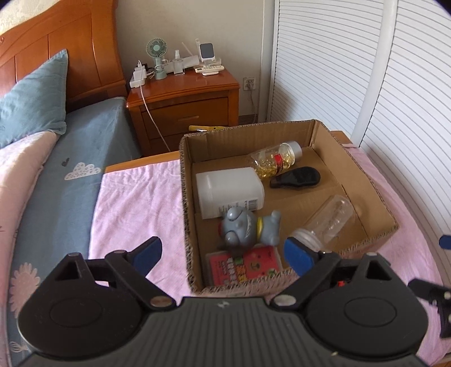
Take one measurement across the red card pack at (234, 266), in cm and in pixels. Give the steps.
Physical span ~ 8.4 cm
Edge pixels: (207, 271), (278, 260)
Span in the image = sqrt((278 - 207)**2 + (271 - 260)**2) = 72 px
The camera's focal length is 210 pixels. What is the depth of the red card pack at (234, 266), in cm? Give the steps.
Depth = focal length * physical span / span in the image = 210 * 8.4 / 72 = 24.5 cm
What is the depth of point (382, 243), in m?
0.205
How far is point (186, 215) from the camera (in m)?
0.227
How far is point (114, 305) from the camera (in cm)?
5.2
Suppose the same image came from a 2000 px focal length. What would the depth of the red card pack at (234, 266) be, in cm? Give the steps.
Depth = focal length * physical span / span in the image = 2000 * 8.4 / 72 = 233.3 cm
